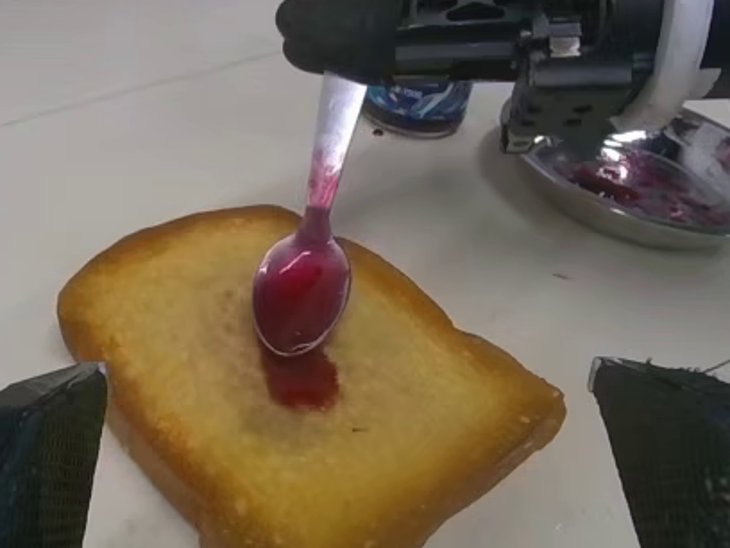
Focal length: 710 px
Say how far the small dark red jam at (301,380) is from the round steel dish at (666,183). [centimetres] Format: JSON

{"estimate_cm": 26.0}

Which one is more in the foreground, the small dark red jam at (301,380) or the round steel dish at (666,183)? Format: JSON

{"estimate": "small dark red jam"}

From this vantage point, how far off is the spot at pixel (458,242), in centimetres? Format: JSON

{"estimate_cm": 30.9}

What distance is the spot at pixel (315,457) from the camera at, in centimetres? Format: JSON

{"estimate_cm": 17.7}

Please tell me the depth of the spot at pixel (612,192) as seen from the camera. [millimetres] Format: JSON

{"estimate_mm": 360}

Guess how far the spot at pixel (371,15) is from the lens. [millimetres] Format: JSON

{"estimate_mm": 228}

